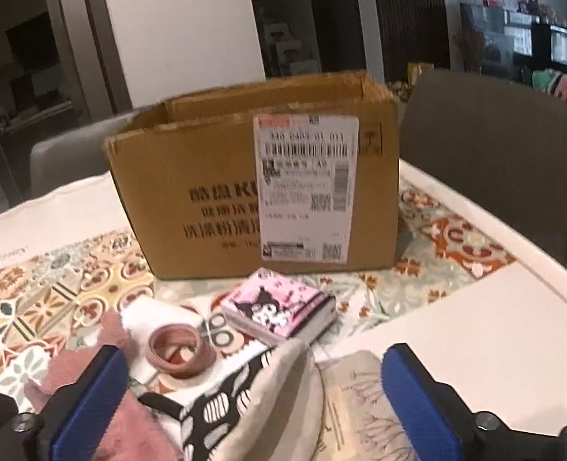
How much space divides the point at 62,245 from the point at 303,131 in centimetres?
39.0

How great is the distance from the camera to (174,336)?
0.254m

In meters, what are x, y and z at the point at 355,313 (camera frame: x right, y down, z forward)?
(0.057, 0.064, 0.269)

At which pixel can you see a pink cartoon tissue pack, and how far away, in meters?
(278,307), 0.245 meters

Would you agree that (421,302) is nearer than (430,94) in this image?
Yes

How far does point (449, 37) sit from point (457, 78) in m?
2.526

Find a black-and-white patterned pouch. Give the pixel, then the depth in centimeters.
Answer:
(243, 428), 13.8 centimeters

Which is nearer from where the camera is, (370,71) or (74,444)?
(74,444)

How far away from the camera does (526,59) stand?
2536 millimetres

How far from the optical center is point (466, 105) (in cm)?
46.1

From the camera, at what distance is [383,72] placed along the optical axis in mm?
2384

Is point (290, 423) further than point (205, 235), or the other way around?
point (205, 235)

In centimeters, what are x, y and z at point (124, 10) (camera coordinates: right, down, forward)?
(-61.7, -90.6, 113.3)

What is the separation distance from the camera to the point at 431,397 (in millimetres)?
78

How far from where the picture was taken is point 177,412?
0.656 ft

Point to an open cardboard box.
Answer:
(249, 186)

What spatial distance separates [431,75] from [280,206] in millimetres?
437

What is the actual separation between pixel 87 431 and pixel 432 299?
0.861 feet

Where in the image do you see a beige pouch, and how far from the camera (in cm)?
[364,446], 15.9 cm

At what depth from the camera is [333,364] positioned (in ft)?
0.672

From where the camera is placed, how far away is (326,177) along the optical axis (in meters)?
0.260
